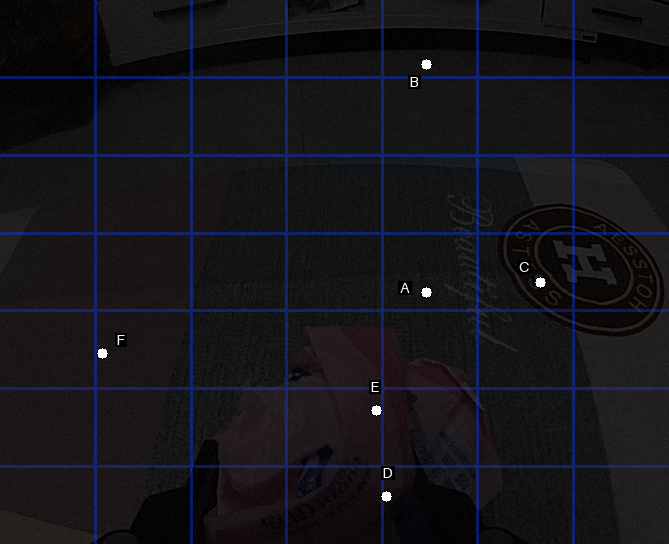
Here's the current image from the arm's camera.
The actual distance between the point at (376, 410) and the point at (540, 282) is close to 0.118 m.
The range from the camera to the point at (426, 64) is 1.343 m.
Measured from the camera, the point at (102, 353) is 0.167 m away.
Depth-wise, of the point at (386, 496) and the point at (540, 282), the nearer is the point at (386, 496).
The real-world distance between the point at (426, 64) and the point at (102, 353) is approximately 1.399 m.
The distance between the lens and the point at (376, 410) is 0.096 m.
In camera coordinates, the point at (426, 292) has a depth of 0.180 m.
